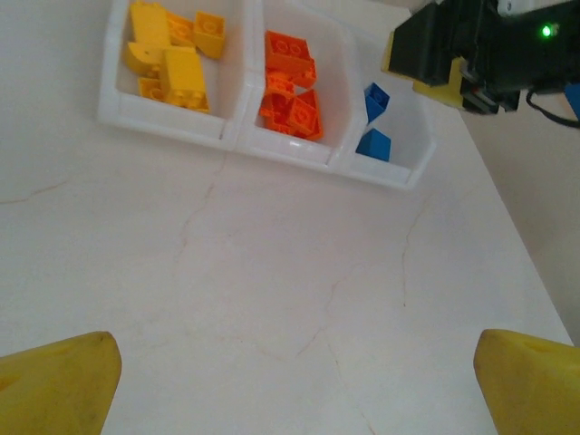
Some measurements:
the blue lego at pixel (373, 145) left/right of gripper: Right
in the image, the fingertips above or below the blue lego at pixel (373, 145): Below
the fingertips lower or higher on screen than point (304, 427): Higher
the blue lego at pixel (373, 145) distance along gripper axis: 0.371 m
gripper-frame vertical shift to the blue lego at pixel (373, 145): Down by 0.040 m
